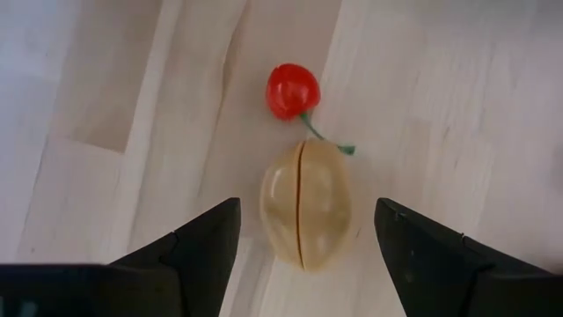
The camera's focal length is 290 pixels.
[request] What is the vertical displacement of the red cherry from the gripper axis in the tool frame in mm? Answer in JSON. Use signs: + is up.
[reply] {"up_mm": 42}
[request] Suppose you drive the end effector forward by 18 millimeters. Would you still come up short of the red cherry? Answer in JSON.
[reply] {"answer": true}
